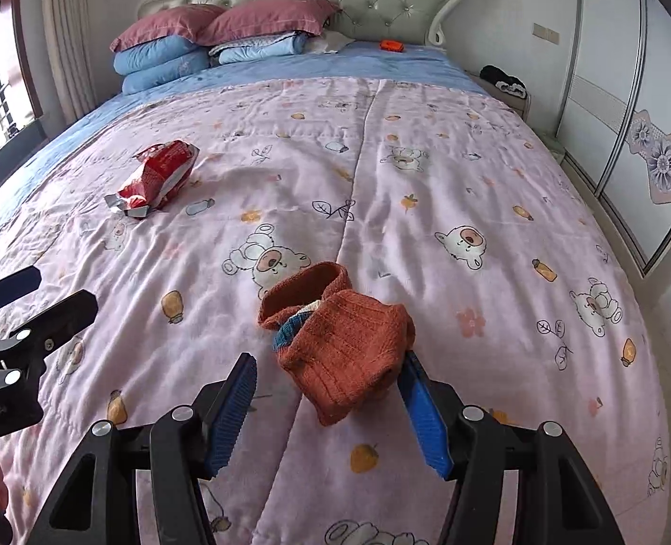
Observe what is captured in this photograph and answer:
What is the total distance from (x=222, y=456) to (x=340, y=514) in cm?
6.2

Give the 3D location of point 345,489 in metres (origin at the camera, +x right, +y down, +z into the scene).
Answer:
(0.005, 0.090, 0.097)

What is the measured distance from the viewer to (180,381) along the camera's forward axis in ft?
0.416

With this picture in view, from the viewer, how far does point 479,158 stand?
28.2 centimetres

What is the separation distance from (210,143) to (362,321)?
0.326 metres

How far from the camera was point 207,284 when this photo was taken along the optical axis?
170 millimetres

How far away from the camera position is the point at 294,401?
12.4cm

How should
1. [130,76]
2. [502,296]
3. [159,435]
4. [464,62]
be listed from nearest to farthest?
[159,435] < [502,296] < [130,76] < [464,62]

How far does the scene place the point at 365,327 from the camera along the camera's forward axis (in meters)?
0.104

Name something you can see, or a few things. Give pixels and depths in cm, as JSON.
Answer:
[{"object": "orange knitted sock", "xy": [345, 340], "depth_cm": 10.3}, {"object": "bag", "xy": [160, 174], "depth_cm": 22.4}]

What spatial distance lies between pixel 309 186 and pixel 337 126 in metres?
0.142

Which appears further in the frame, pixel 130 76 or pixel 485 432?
pixel 130 76

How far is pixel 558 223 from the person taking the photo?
0.701ft

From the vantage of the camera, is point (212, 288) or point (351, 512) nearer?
point (351, 512)

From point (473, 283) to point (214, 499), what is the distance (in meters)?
0.184

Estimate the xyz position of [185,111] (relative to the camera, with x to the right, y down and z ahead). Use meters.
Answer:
(-0.287, -0.318, 0.450)

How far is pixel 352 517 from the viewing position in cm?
8.8

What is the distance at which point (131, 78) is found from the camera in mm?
1020
